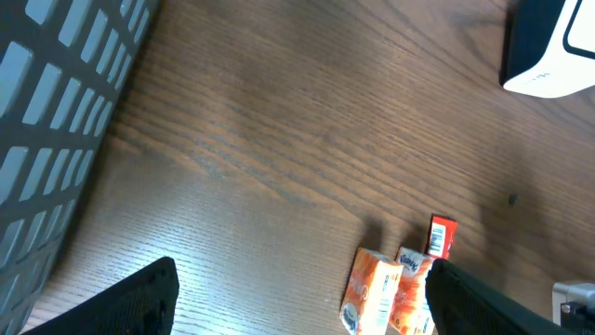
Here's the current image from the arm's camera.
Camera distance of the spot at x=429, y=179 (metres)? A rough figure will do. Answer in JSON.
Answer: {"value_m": 0.33}
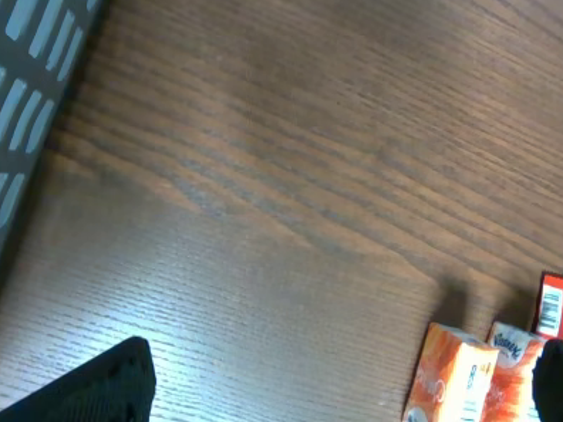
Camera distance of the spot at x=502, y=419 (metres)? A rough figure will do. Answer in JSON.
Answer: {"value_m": 0.27}
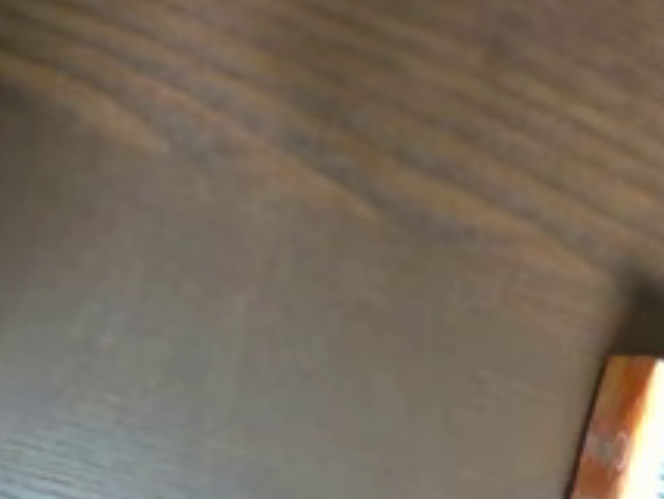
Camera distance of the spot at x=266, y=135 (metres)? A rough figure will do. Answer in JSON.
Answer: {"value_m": 0.35}
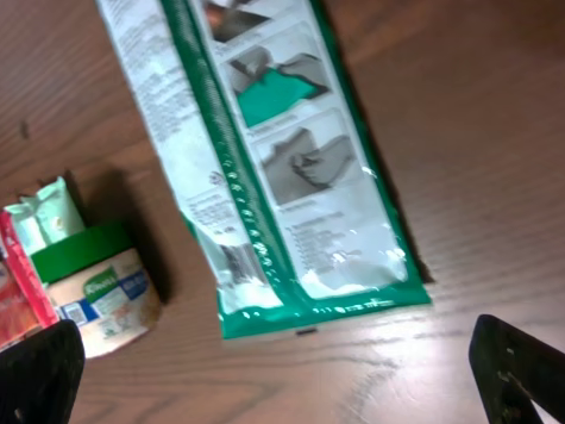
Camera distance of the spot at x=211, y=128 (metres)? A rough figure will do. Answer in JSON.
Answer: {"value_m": 0.23}
